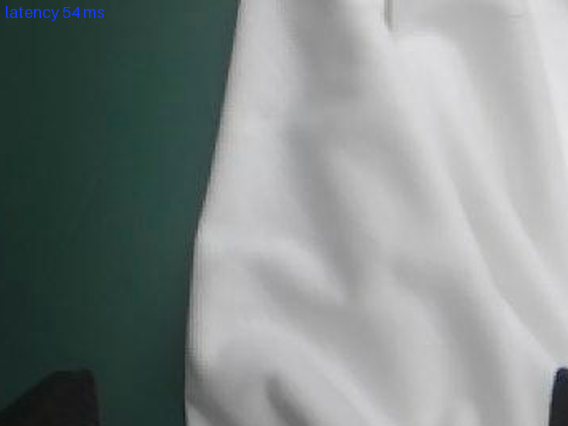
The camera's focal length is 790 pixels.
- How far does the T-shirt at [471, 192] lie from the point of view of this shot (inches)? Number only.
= 9.3
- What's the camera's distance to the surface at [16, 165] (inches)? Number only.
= 9.6
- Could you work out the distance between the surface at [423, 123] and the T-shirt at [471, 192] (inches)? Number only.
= 1.0
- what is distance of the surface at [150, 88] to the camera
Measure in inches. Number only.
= 9.8
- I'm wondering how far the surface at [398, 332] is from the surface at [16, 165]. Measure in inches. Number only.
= 5.0
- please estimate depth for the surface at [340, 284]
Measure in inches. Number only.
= 9.4
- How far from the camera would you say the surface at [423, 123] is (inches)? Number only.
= 9.5
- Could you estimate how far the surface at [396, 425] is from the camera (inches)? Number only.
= 9.1
